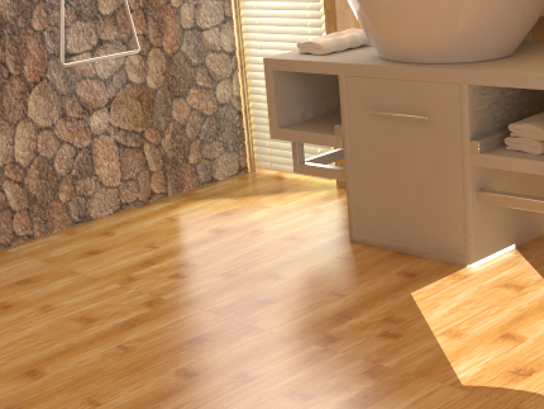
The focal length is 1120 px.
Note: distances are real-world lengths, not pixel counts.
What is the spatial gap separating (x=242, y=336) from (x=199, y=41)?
1.71 meters

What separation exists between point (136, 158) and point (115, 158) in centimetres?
9

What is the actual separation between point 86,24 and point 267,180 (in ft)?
3.14

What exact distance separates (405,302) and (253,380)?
59 cm

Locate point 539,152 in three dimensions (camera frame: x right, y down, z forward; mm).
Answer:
(723, -139, 3031)

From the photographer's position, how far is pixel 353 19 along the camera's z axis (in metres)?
3.99

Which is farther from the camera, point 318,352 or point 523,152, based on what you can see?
point 523,152

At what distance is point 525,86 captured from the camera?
9.68ft

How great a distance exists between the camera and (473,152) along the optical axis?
3125 millimetres

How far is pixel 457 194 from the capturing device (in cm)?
320

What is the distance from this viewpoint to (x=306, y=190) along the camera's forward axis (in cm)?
422

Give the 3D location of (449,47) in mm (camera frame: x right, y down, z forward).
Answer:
(499, -439, 3171)

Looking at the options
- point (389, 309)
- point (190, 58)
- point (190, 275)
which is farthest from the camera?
point (190, 58)

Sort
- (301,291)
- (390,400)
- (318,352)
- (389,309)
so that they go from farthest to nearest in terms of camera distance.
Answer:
(301,291) → (389,309) → (318,352) → (390,400)

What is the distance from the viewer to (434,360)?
2629mm

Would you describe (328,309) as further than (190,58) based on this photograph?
No

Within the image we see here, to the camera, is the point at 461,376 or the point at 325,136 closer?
the point at 461,376

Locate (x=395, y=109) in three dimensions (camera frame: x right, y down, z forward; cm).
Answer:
(36, -28, 329)

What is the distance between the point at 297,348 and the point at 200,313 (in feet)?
1.32

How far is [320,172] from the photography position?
3626 millimetres

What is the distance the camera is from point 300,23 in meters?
4.19

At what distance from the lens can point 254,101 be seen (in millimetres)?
4458

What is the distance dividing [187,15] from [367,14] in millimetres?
1125
